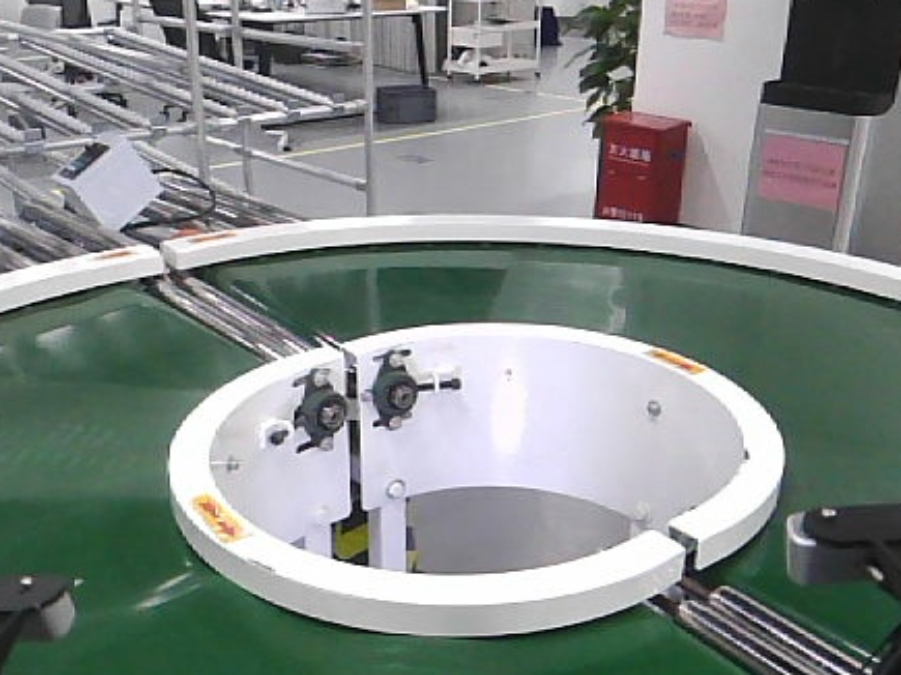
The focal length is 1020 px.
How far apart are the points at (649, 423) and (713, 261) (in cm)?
55.1
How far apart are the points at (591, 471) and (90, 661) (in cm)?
74.1
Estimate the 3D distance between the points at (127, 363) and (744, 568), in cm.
82.9
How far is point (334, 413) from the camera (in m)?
1.23
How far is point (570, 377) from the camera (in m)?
1.32
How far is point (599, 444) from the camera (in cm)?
133.0
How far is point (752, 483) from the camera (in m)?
0.97
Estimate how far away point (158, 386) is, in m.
1.28
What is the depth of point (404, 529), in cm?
141.2
